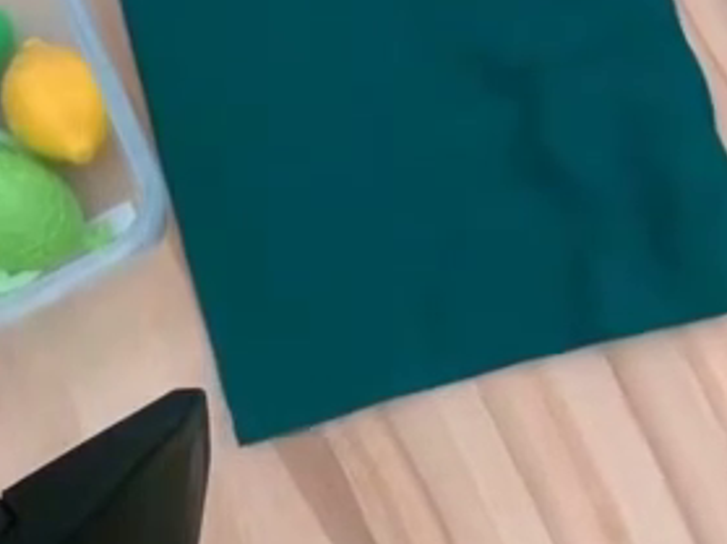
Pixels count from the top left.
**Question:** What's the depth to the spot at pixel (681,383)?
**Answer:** Approx. 33.7 cm.

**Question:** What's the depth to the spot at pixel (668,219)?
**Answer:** Approx. 34.0 cm.

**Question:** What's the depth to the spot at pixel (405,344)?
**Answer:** Approx. 34.7 cm.

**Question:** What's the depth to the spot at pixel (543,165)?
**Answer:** Approx. 35.1 cm.

